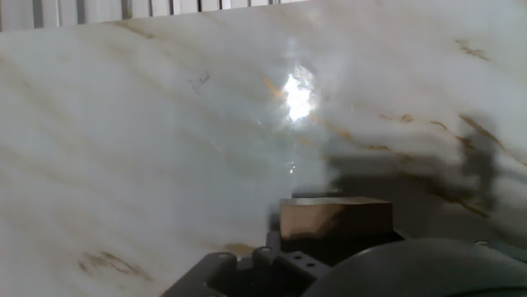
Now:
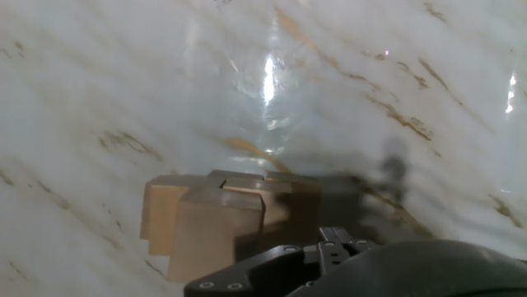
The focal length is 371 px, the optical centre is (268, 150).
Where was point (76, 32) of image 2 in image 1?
[37, 141]
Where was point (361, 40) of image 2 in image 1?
[378, 101]
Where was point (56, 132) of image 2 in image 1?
[31, 258]
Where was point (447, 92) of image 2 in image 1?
[505, 152]
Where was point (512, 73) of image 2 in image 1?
out of view
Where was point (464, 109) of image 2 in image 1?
out of view
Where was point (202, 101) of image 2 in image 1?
[190, 203]
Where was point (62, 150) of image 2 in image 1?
[40, 278]
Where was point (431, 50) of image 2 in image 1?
[474, 100]
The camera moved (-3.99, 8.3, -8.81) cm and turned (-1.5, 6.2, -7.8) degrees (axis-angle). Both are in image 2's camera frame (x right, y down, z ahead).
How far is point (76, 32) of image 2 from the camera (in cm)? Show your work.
In image 1: (37, 141)
Lens distortion: small
With the camera's turn undone = (37, 141) rotated by (1.5, -6.2, 7.8) degrees = (-19, 94)
Shift in x = -19 - 76 = -95 px
Pixels from centre = -19 - 268 = -287 px
Depth = (focal length · move right - pixels from centre · move ahead) / shift = (371 · (-3.99) - (-287) · (-8.81)) / (-95) = (-1480.29 - 2528.47) / (-95) = -4008.76 / (-95) = 42.2 cm
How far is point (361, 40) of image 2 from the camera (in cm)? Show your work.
In image 1: (378, 101)
Lens distortion: small
With the camera's turn undone = (378, 101) rotated by (1.5, -6.2, 7.8) degrees = (342, 105)
Shift in y = 105 - 40 = 65 px
Pixels from centre = 105 - 150 = -45 px
Depth = (focal length · move down - pixels from centre · move ahead) / shift = (371 · 8.3 - (-45) · (-8.81)) / 65 = (3079.3 - 396.45) / 65 = 2682.85 / 65 = 41.3 cm
